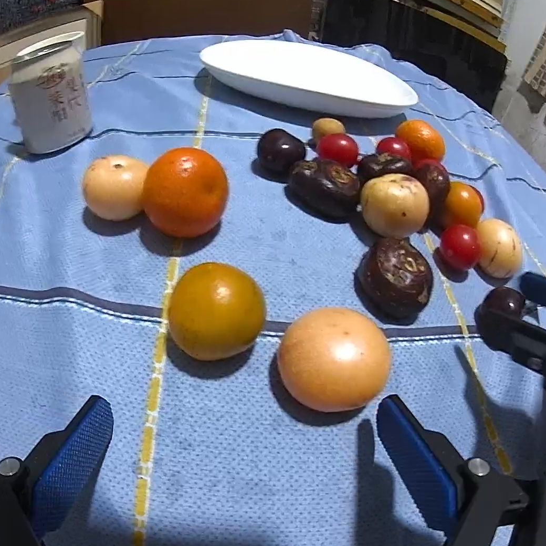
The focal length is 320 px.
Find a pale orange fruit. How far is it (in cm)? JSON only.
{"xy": [333, 357], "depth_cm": 10.6}
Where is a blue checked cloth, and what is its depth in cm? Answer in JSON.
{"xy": [2, 331], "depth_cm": 12.9}
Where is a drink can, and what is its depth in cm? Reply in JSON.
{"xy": [52, 100], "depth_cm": 17.3}
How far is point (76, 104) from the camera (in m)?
0.19
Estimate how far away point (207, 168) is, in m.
0.14
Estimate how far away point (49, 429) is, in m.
0.11
